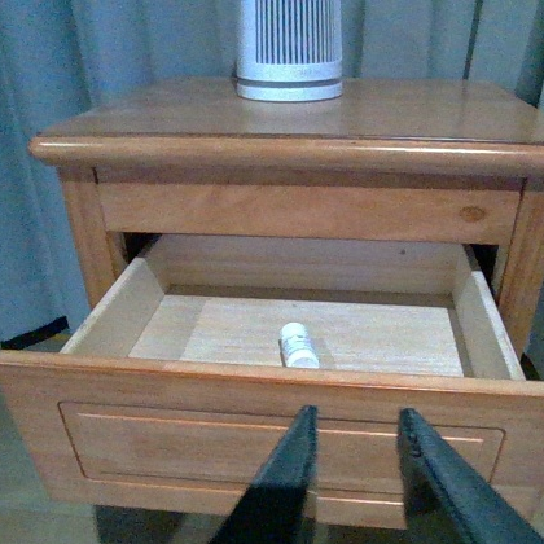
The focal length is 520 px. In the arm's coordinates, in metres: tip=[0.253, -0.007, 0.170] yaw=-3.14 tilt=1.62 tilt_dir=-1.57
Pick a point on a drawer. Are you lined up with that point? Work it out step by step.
Drawer: pixel (153, 439)
Where the gripper would land if lowered vertically: below the picture
Error right in the picture ~ -0.114 m
Error up in the picture ~ 0.202 m
Picture right, in the arm's axes = (cos(yaw), sin(yaw)) = (cos(-3.14), sin(-3.14)) = (-1.000, -0.002)
Picture up, in the arm's axes = (-sin(yaw), cos(yaw)) = (0.002, -1.000)
Move = error right * picture right + error up * picture up = -0.114 * (-1.000, -0.002) + 0.202 * (0.002, -1.000) = (0.114, -0.202) m
Goal = tip + move = (0.253, -0.007) + (0.114, -0.202) = (0.367, -0.209) m
Distance to move = sqrt(0.114**2 + (-0.202)**2) = 0.232 m
Lined up (within 0.02 m)? 0.232 >= 0.02, so no
